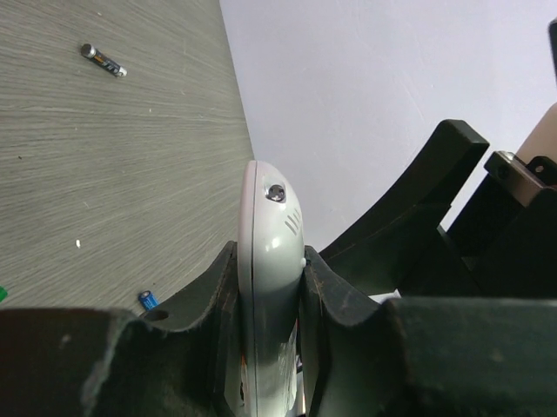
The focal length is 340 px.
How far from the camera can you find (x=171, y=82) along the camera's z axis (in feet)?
1.32

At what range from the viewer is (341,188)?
742 millimetres

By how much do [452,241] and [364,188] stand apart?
1.899 ft

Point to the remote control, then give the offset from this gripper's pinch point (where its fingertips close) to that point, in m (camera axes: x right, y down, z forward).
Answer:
(271, 228), offset (0.001, -0.013, -0.053)

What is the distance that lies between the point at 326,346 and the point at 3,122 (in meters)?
0.22

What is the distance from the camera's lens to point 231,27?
0.70 metres

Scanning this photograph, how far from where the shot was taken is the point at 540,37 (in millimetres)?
625

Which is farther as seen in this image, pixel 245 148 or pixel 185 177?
pixel 245 148

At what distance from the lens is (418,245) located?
6.70 inches

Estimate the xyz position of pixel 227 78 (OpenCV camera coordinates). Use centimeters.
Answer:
(-9.7, -24.6, 63.5)

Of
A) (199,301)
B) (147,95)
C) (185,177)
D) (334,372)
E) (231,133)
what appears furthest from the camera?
(231,133)

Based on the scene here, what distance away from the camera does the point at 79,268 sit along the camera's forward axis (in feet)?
0.74

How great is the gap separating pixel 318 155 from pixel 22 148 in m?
0.59

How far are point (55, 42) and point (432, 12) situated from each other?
65.5 centimetres

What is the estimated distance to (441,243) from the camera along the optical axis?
165 millimetres

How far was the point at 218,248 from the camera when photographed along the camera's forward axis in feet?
1.49

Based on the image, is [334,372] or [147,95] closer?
[334,372]

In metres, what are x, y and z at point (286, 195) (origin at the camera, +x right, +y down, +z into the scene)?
(0.002, -0.005, 0.109)
